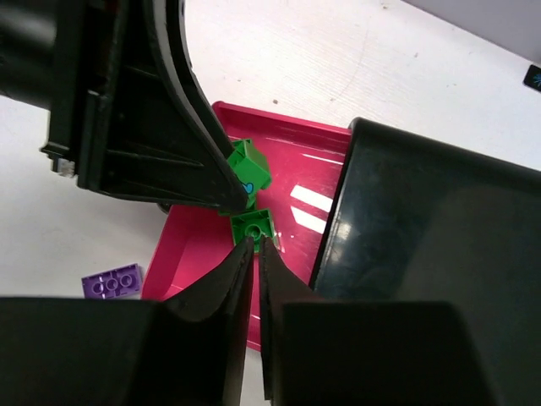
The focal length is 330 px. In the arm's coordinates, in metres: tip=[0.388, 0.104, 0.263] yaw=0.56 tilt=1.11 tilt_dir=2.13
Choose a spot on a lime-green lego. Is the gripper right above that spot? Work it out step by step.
Lime-green lego: at (254, 224)
Spot straight below the gripper: (256, 244)
Error right in the picture ≈ -0.005 m
Error up in the picture ≈ 0.027 m
Picture right, in the arm's axes = (cos(yaw), sin(yaw)) = (cos(0.56), sin(0.56)) = (0.847, 0.531)
Picture up, in the arm's axes = (-sin(yaw), cos(yaw)) = (-0.531, 0.847)
Move = error right · picture right + error up · picture up = -0.005 · (0.847, 0.531) + 0.027 · (-0.531, 0.847) = (-0.019, 0.020) m
Target = tip + move = (0.388, 0.104) + (-0.019, 0.020) = (0.369, 0.124) m
Distance to move = √((-0.019)² + 0.020²) = 0.028 m
Lined up (within 0.02 m)? 0.028 ≥ 0.02, so no
